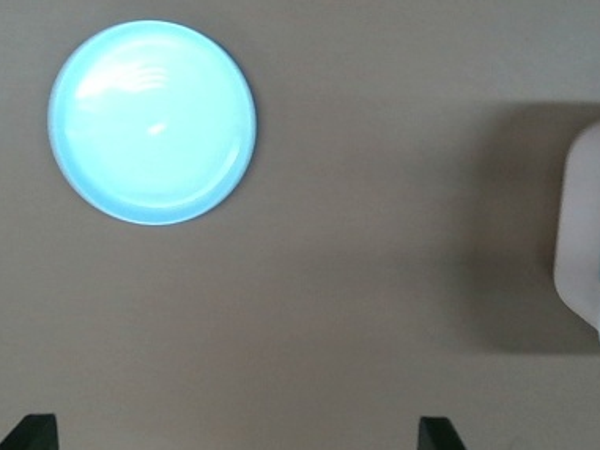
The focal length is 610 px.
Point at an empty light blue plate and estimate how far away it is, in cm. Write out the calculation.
Location: (153, 123)
Edges: (48, 122), (257, 122)
Size in the image = 257 - 48 = 209 px
Real size ≈ 19.1 cm
Depth = focal length · real size / size in the image = 610 · 19.1 / 209 = 55.7 cm
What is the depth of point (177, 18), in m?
0.560
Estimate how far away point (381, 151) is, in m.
0.590
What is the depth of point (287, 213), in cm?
59.7
